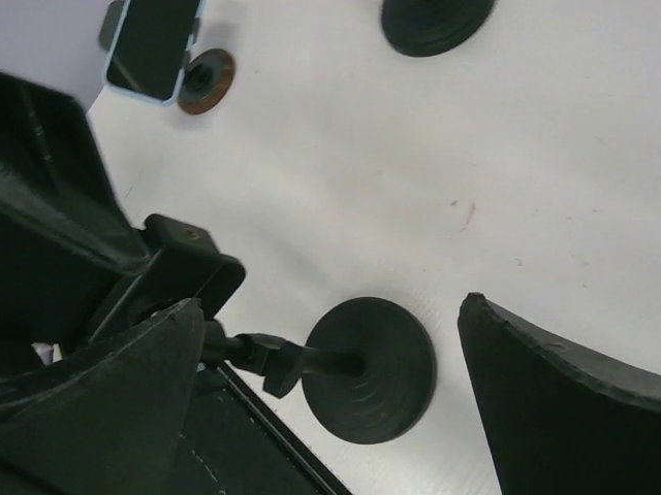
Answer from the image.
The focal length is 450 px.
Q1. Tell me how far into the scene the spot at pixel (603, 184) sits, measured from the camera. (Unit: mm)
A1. 319 mm

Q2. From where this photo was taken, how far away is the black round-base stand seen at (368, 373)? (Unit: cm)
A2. 34.1 cm

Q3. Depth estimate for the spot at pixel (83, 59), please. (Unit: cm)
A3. 69.3 cm

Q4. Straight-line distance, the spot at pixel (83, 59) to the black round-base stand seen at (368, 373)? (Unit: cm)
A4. 66.8 cm

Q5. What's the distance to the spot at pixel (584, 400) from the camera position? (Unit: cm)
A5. 7.5 cm

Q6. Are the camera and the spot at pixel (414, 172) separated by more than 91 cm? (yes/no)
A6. No

